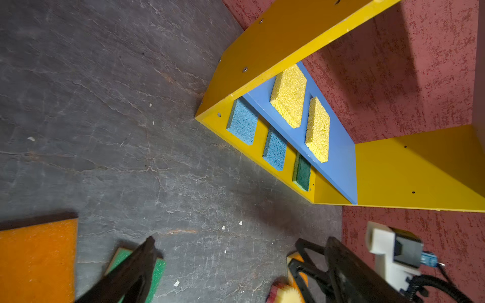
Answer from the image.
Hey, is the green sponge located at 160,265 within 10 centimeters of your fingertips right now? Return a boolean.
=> false
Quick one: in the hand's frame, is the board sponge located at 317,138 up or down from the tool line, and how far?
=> 5.0 centimeters down
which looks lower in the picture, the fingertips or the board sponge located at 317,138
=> the fingertips
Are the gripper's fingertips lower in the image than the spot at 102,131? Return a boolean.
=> true
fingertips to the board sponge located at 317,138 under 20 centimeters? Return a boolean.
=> false
